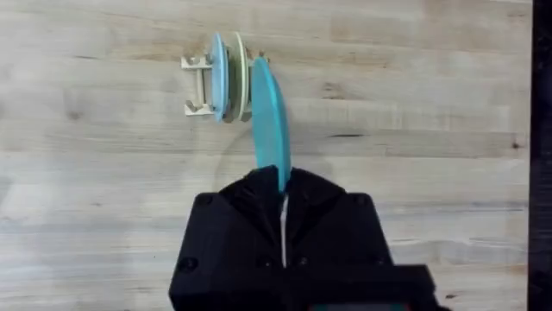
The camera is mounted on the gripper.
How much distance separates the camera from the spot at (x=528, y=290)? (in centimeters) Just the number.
56.7
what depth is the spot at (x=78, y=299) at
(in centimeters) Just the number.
45.1
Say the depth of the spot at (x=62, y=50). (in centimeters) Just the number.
44.7
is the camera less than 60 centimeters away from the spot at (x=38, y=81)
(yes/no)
Yes
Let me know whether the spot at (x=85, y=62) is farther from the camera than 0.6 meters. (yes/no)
No
